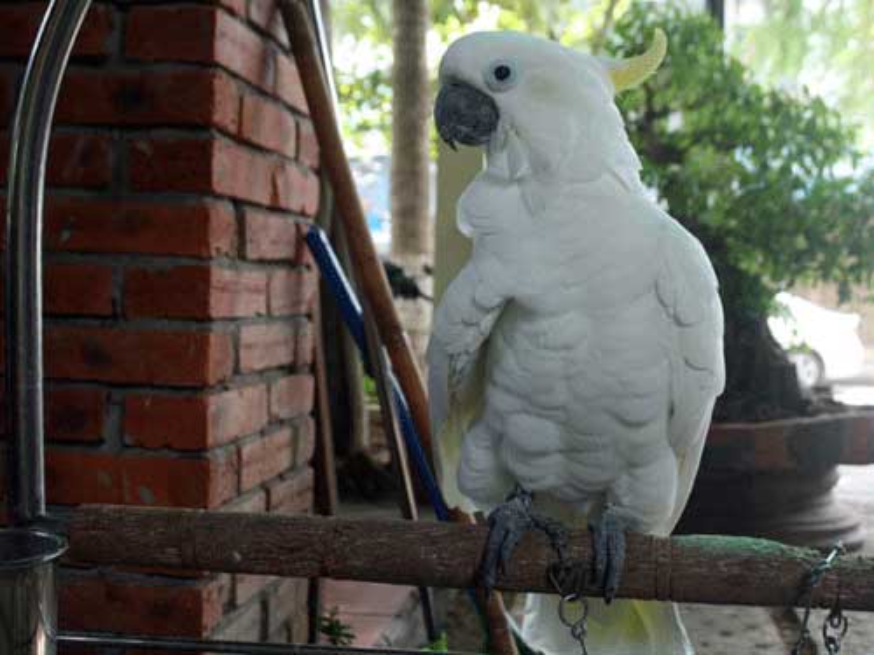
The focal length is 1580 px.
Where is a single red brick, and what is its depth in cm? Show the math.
Location: (140, 227)
Edges: (46, 224), (235, 231)
Apparent size = √((235 - 46)² + (231 - 224)²) = 189 px
Physical size ≈ 20.0 cm
Depth = focal length × physical size / apparent size = 1580 × 20.0 / 189 = 167.2 cm
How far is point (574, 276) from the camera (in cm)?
142.7
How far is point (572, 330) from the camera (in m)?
1.44
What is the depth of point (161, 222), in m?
1.66
